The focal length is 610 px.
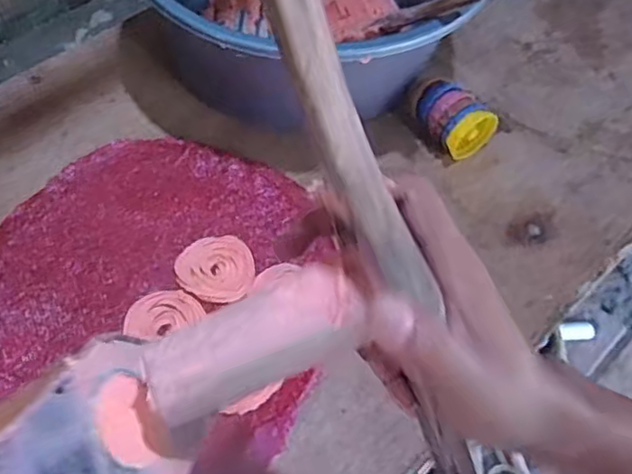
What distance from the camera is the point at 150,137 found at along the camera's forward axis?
686 mm

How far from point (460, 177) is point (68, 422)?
0.56 metres

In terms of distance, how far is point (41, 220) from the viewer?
24.20 inches

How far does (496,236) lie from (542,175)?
100 mm

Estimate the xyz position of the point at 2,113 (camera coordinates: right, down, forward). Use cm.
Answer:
(-38.0, -14.8, 67.7)

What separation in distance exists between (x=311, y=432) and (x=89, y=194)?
0.33m

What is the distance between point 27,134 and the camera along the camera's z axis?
0.67 m

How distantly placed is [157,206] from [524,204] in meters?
0.40

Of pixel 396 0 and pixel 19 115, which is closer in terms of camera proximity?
pixel 19 115

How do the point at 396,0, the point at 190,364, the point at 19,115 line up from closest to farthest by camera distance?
the point at 190,364, the point at 19,115, the point at 396,0

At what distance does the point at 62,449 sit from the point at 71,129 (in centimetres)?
52.7

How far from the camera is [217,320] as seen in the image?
26.0 cm

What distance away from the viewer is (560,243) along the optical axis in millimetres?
694

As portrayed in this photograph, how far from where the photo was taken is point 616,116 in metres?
0.80

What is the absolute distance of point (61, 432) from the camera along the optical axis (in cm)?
24.3

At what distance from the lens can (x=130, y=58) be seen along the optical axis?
0.74 meters

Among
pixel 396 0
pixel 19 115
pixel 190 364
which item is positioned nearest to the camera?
pixel 190 364

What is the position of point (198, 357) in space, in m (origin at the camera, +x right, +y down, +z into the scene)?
(-0.051, 0.049, 0.257)

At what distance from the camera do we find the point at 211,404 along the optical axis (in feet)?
0.84

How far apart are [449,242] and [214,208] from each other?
413 mm

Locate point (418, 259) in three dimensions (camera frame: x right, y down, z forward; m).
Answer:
(0.037, 0.008, 0.254)
